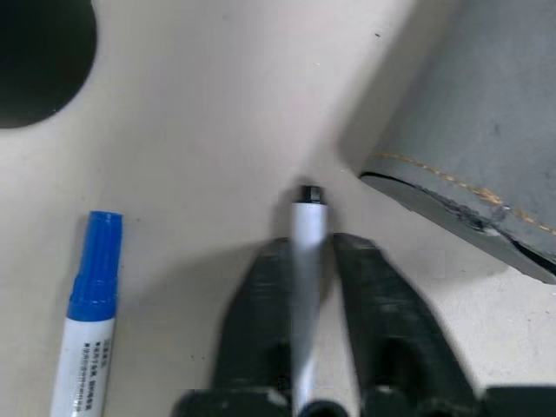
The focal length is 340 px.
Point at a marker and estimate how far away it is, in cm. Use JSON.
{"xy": [83, 362], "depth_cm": 10.3}
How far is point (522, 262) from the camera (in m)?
0.093
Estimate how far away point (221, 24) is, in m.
0.114
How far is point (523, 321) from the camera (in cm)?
10.9
